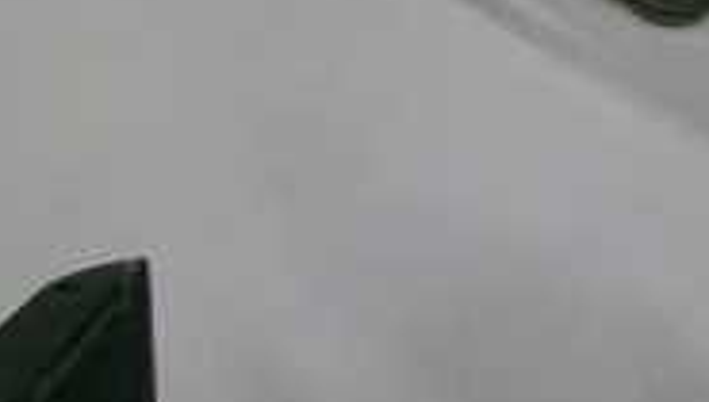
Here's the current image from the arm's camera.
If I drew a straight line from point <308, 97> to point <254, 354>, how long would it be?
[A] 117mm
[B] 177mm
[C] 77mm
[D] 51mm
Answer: [C] 77mm
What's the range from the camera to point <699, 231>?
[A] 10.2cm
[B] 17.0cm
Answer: [B] 17.0cm
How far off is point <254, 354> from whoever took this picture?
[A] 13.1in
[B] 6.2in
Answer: [B] 6.2in
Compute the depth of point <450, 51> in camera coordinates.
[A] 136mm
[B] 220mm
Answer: [B] 220mm
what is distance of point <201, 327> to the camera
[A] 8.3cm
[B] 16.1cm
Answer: [B] 16.1cm
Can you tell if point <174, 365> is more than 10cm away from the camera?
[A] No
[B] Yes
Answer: [B] Yes
